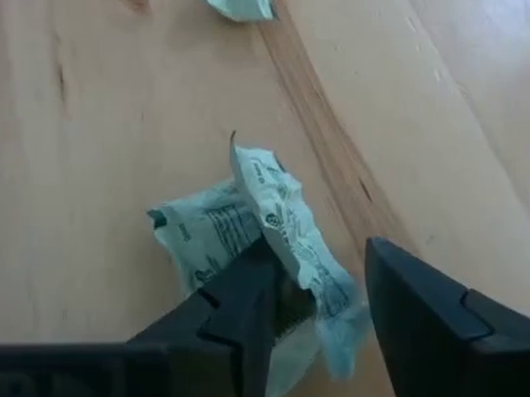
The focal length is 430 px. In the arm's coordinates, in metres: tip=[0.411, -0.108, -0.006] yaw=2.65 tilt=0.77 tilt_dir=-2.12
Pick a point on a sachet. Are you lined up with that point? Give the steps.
Sachet: at (253, 237)
Going straight down, the gripper lands at: (329, 260)
Gap right in the image: about -0.020 m
Gap up in the image: about 0.003 m
Image right, in the arm's axes = (cos(yaw), sin(yaw)) = (cos(2.65), sin(2.65)) = (-0.882, 0.472)
Image up, in the arm's axes = (-sin(yaw), cos(yaw)) = (-0.472, -0.882)
Move = gap right * image right + gap up * image up = -0.020 * (-0.882, 0.472) + 0.003 * (-0.472, -0.882) = (0.016, -0.012) m
Goal = tip + move = (0.411, -0.108) + (0.016, -0.012) = (0.427, -0.120) m
Distance to move = sqrt(0.016^2 + (-0.012)^2) = 0.02000 m
Lined up (within 0.02 m)? 0.02000 >= 0.02, so no
